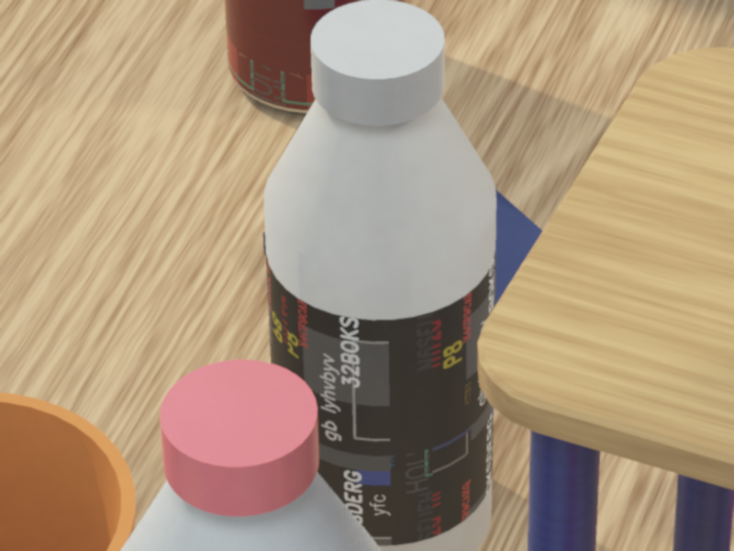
- camera depth of the bottle at [387, 280]: 29 in
- the point at [355, 114] depth from viewpoint: 28 in
- range the point at [672, 91] to the bottle at [387, 280]: 5 in
- camera range gap the point at [244, 129] over the point at [472, 499]: 6 in
- relative depth the point at [525, 240] wrt the point at [297, 336]: 5 in
